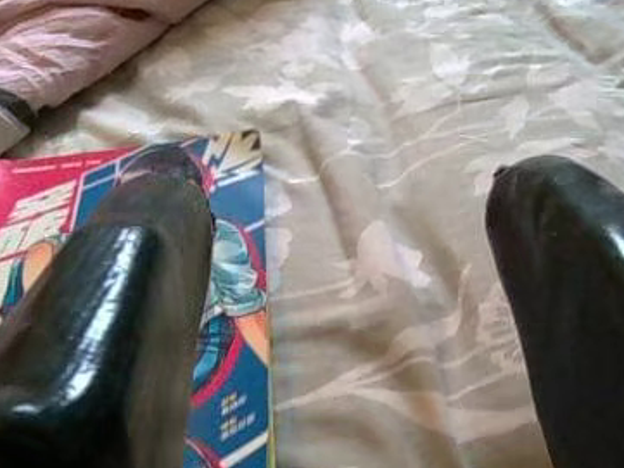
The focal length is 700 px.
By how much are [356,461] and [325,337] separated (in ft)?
0.187

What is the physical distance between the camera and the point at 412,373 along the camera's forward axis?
0.290m

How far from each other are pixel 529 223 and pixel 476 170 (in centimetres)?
29.4

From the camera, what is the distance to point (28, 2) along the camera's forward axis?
1.443 feet

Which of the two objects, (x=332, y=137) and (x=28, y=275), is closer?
(x=28, y=275)

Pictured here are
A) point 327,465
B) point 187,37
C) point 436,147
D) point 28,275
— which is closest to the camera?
point 327,465

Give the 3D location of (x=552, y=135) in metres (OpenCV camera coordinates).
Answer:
(0.134, -0.055, 0.388)

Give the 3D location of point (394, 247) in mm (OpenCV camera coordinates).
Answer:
(40, 7, 337)

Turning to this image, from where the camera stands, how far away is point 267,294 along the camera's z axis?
0.313 meters

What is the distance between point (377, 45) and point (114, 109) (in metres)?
0.172

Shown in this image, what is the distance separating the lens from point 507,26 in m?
0.471

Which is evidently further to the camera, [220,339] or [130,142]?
[130,142]

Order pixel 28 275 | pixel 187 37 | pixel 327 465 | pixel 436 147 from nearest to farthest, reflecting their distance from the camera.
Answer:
pixel 327 465, pixel 28 275, pixel 436 147, pixel 187 37

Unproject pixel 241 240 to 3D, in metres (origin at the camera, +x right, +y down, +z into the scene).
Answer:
(-0.034, 0.004, 0.334)

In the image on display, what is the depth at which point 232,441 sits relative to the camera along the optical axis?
260 mm

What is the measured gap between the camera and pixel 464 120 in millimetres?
403

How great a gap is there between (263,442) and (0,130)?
244mm

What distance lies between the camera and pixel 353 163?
15.03 inches

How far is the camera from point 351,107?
41.7 cm

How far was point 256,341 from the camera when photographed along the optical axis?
290 millimetres

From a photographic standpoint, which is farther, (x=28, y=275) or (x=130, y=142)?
(x=130, y=142)

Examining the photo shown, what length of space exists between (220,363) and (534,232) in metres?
0.219

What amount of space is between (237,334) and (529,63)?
26.8 cm
